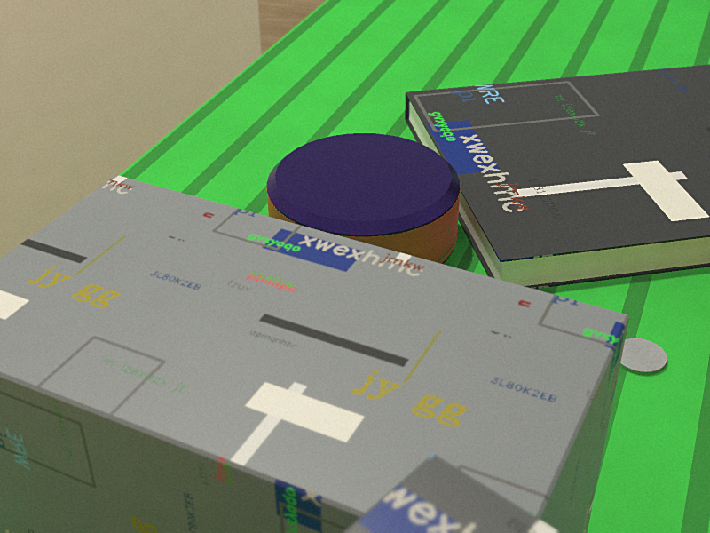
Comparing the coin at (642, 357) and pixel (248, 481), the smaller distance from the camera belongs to pixel (248, 481).
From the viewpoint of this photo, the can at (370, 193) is 0.42 meters away.
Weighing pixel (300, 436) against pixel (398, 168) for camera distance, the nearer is pixel (300, 436).
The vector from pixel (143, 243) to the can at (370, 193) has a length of 0.15 meters.
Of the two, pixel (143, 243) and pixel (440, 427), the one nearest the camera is pixel (440, 427).
